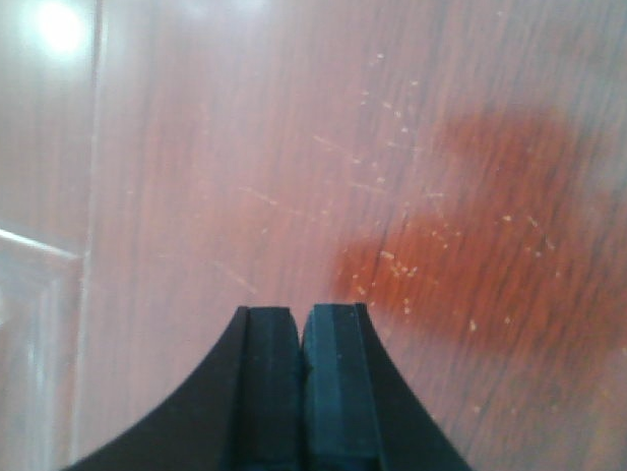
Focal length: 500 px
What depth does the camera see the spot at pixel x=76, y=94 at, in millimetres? Approximately 191 millimetres
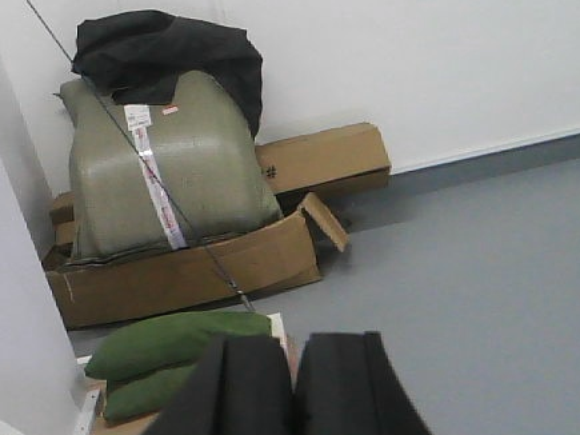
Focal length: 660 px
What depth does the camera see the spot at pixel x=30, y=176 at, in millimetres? Approximately 2374 millimetres
